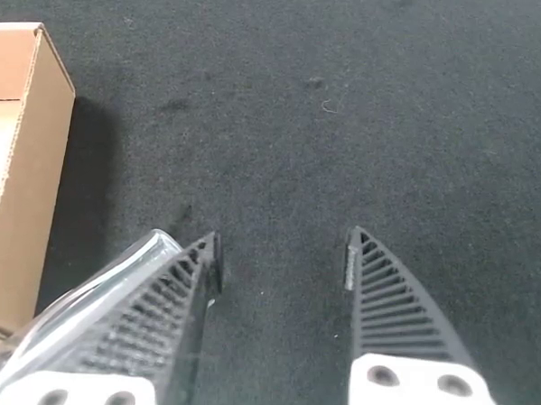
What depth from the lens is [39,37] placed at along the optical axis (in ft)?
0.647

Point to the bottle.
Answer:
(75, 312)

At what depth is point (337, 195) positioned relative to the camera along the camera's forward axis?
220mm

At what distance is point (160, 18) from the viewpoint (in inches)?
11.17

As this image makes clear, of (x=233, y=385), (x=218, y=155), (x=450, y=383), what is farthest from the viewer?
(x=218, y=155)

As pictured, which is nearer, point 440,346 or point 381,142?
point 440,346

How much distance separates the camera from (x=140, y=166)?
225mm

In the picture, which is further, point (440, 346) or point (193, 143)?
point (193, 143)

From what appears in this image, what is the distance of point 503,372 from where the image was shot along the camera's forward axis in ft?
0.592

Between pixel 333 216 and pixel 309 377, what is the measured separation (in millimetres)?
78

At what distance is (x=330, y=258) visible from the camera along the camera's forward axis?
20.3cm

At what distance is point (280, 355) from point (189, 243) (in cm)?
6.9

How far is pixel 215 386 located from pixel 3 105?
0.198 m

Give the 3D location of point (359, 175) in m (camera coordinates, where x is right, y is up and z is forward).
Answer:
(0.049, 0.015, 0.227)

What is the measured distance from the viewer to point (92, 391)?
0.075 meters

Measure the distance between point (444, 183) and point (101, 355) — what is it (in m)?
0.195

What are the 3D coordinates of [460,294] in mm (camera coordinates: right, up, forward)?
(89, -43, 197)

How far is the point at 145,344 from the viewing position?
9.0 centimetres
